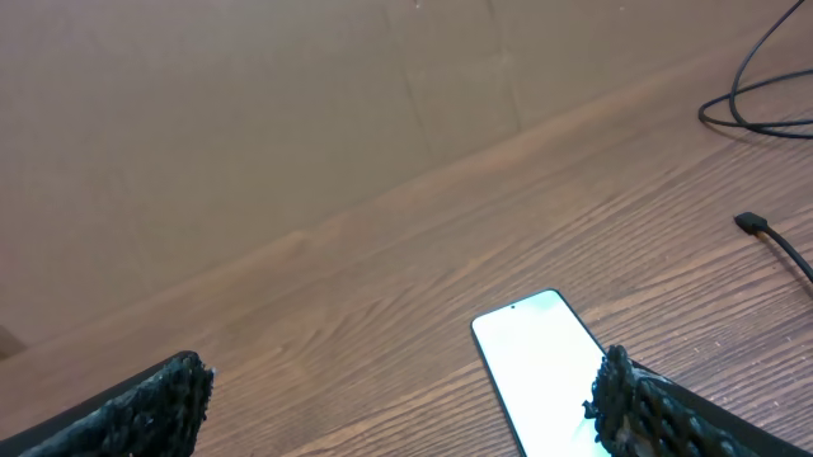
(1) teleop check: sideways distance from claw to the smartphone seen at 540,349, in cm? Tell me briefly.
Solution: 9.6 centimeters to the right, approximately.
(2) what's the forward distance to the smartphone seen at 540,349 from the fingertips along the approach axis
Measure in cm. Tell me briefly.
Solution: Around 15.6 centimeters forward.
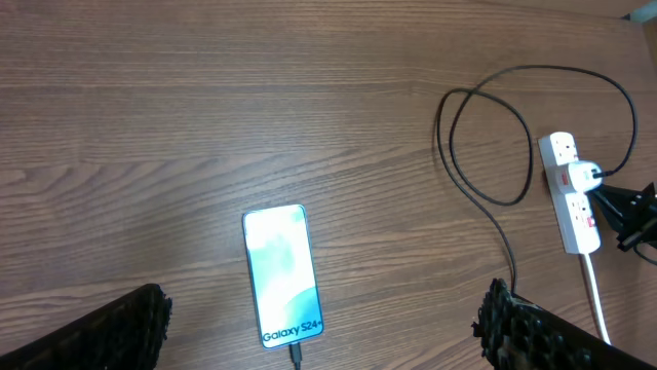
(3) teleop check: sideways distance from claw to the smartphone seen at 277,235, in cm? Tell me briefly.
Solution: 6.2 centimeters to the left, approximately.
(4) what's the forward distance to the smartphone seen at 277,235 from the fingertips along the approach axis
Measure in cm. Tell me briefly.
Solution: Around 26.5 centimeters forward.
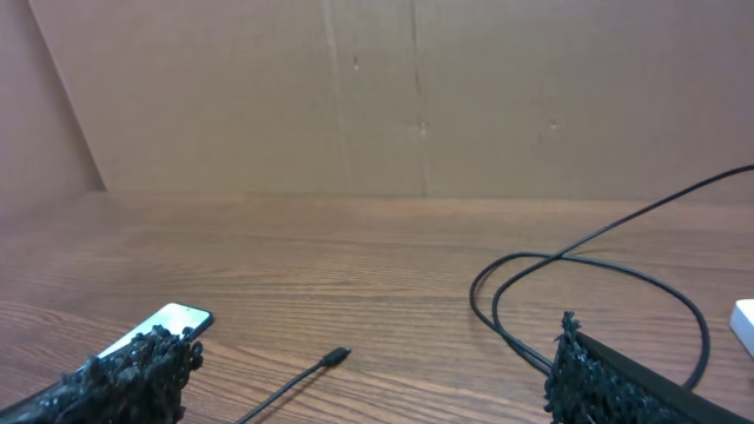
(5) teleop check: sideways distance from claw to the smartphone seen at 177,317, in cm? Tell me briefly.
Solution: 22.3 centimeters to the left, approximately.
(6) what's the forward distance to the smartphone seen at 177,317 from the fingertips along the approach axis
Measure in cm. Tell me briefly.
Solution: Around 26.6 centimeters forward.
